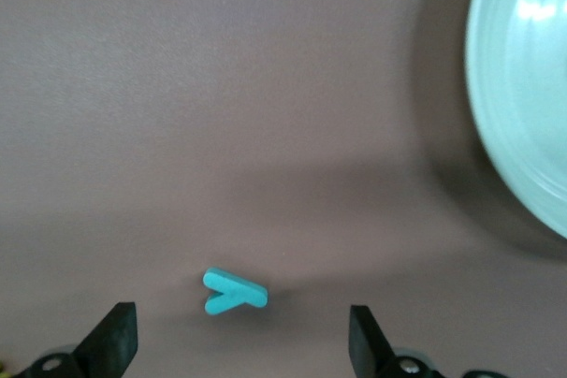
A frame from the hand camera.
Under 30cm from my fingertips to the blue plate @ column 516, row 56? Yes or no? -> yes
